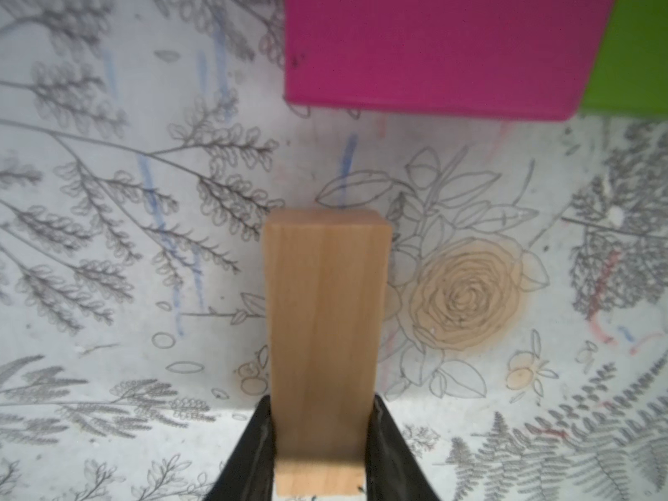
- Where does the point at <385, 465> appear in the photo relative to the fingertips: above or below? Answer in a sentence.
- In the photo, the point at <385, 465> is below the fingertips.
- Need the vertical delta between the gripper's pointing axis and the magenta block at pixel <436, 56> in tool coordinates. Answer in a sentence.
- In the tool frame, the up-or-down offset from the tool line to the magenta block at pixel <436, 56> is 0.095 m up.
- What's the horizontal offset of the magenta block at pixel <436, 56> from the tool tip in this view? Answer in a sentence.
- The left-right offset of the magenta block at pixel <436, 56> with respect to the end effector is 0.021 m to the right.
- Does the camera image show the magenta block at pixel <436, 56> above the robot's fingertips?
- Yes.
